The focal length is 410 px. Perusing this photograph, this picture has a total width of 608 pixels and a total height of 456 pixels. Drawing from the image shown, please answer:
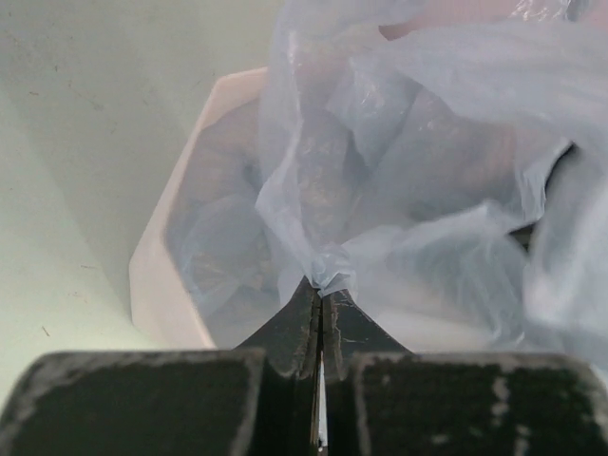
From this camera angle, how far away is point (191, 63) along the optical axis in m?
0.519

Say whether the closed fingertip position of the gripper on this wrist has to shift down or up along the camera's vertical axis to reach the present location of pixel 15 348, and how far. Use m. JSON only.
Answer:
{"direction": "down", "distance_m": 0.087}

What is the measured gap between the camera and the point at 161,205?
455mm

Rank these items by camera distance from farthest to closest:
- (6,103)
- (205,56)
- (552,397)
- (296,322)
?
(205,56) > (6,103) > (296,322) > (552,397)

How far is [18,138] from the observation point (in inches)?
15.90

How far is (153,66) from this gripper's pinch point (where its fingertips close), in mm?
442

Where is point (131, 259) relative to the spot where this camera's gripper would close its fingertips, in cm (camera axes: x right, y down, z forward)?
(-18.4, 1.5, 28.0)

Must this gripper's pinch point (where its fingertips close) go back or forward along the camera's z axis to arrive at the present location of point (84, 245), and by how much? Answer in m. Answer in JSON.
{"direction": "forward", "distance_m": 0.264}

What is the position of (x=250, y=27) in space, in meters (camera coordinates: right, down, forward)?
(-0.075, -0.284, 0.581)

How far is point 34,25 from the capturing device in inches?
17.07

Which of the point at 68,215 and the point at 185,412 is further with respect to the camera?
the point at 68,215

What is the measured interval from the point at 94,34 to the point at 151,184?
0.178 meters

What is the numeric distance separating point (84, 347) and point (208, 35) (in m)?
0.402

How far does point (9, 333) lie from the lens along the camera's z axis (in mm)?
368

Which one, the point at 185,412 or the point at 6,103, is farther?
the point at 6,103

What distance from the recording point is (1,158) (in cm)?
39.3

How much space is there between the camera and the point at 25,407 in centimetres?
3.2

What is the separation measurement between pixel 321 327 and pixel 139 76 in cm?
47.3

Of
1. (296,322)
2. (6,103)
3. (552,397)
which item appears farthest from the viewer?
(6,103)

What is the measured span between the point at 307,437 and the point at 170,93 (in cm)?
50.1

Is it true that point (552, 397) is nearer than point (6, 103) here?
Yes

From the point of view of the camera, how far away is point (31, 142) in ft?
1.343

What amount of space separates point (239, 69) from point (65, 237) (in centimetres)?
30.4

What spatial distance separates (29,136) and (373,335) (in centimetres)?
44.2

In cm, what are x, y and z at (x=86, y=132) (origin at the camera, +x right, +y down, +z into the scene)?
(-22.6, -10.0, 43.7)

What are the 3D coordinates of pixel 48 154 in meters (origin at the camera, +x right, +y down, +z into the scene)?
(-0.251, -0.073, 0.415)

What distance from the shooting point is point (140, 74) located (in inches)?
18.94
